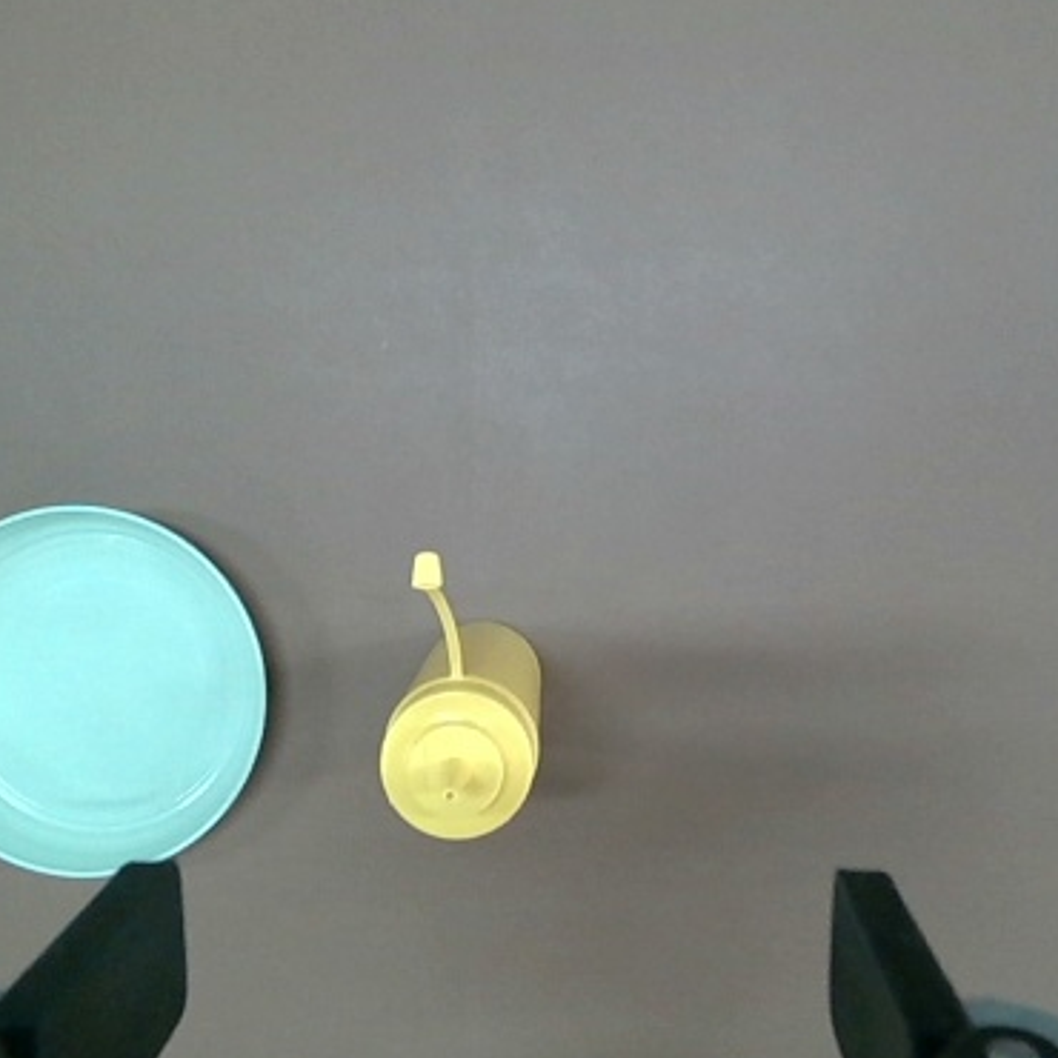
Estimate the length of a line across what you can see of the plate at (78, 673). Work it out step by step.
True size ~ 19.7 cm
Edge pixels: (78, 507), (78, 876)
Size in pixels = 876 - 507 = 369 px
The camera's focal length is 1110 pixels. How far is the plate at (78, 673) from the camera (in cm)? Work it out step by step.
Distance = focal length * true size / size in pixels = 1110 * 19.7 / 369 = 59.3 cm
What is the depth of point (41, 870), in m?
0.582
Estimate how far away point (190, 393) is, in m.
0.598
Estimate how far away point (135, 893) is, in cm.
13.7
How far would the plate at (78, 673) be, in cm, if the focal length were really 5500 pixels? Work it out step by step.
Distance = focal length * true size / size in pixels = 5500 * 19.7 / 369 = 293.6 cm
